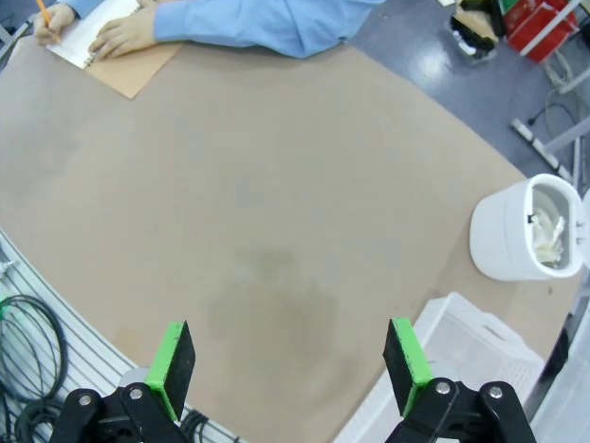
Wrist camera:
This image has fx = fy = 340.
From the viewpoint of this photo, the crumpled white wad at [548, 238] is 0.38 m away.
Out of point [523, 232] and point [98, 263], closest to the camera is point [523, 232].
How much farther point [480, 95] is than point [190, 288] from the camera: 1.10 m.
The distance of point [457, 358] from the crumpled white wad at [548, 238] is about 0.22 m.
The estimated distance from point [480, 95] to point [190, 288] is 1.74 m.
In camera coordinates, point [457, 358] has a depth of 0.45 m.
The estimated distance from point [332, 242] to point [98, 263] is 0.34 m.
The distance between the lens and point [79, 63] is 0.49 m.
